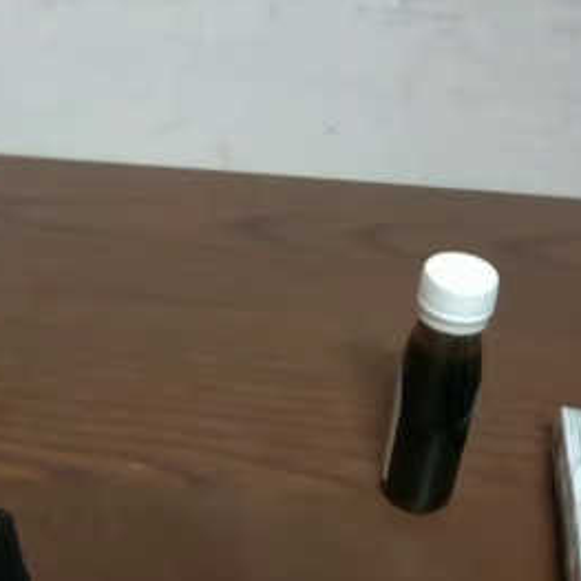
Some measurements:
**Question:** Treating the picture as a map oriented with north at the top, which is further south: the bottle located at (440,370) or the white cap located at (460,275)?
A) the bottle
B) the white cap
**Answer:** A

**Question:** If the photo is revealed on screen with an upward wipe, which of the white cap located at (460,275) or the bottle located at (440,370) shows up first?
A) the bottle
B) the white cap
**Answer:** A

